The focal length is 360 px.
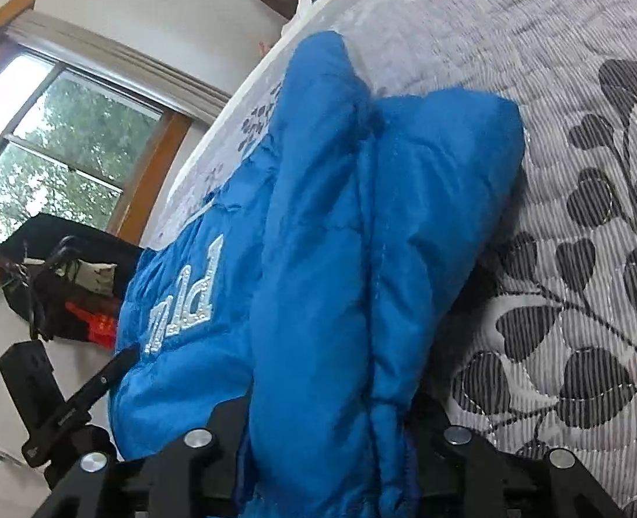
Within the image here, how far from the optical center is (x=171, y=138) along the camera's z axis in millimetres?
2130

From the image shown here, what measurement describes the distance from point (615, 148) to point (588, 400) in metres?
0.079

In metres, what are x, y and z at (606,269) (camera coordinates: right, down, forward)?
(0.081, 0.002, 0.077)

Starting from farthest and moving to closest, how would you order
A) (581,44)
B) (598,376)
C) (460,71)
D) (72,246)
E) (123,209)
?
(123,209) → (72,246) → (460,71) → (581,44) → (598,376)

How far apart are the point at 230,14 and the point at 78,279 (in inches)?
100.86

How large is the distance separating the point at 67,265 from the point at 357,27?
139.7 cm

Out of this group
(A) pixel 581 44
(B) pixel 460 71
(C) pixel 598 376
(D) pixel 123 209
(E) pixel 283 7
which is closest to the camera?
(C) pixel 598 376

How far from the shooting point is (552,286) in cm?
9.1

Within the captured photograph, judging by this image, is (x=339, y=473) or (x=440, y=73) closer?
(x=339, y=473)

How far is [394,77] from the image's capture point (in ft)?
0.691

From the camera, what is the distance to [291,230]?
9.9 cm

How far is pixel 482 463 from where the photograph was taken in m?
0.063

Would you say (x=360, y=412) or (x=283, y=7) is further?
(x=283, y=7)

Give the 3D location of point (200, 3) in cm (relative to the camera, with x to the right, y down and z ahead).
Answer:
(-98.8, -214.2, 231.1)

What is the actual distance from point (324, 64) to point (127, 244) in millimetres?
1596

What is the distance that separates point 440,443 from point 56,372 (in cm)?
175.1

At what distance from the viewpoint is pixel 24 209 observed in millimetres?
1509

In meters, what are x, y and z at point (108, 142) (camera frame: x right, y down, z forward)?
(-1.362, -0.768, 1.952)

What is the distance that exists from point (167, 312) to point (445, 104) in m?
0.200

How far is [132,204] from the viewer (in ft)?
6.071

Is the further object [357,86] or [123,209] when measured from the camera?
[123,209]

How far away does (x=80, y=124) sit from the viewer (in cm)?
183.9

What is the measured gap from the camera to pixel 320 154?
10.5cm
